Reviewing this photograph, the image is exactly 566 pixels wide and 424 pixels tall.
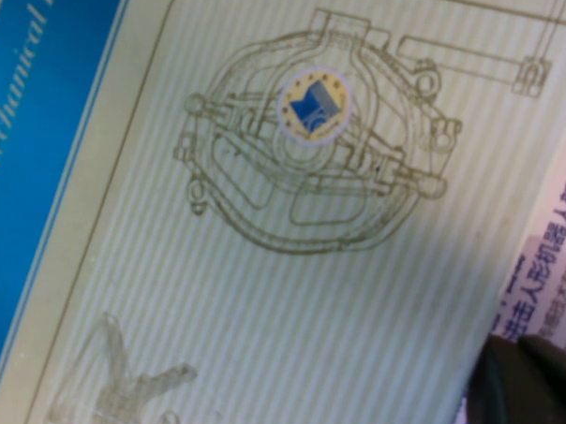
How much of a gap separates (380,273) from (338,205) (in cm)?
1.7

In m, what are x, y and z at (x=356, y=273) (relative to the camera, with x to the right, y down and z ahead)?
(0.015, 0.013, 0.117)

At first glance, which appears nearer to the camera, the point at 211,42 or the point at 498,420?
the point at 498,420

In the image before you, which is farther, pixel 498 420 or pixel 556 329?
pixel 556 329

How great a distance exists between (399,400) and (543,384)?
30mm

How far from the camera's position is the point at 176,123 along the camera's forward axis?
132mm

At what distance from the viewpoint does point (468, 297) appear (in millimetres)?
111

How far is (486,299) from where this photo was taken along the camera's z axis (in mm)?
110

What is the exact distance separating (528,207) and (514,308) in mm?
50

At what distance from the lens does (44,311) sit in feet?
0.450

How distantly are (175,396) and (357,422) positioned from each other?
41 millimetres

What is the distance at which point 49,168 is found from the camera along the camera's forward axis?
0.457 ft

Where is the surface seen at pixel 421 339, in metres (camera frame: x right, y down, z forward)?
(0.027, 0.025, 0.113)

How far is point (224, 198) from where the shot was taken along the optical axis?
12.8cm

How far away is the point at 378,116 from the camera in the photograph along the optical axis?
0.120 meters

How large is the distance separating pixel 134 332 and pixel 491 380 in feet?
0.256

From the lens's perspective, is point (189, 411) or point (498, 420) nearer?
point (498, 420)

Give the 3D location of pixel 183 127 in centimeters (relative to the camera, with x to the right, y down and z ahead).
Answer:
(-2.3, -1.9, 13.1)

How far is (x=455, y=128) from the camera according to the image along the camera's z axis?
4.50 inches

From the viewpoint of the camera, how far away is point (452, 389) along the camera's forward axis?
11.1 centimetres

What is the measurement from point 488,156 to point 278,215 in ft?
0.146
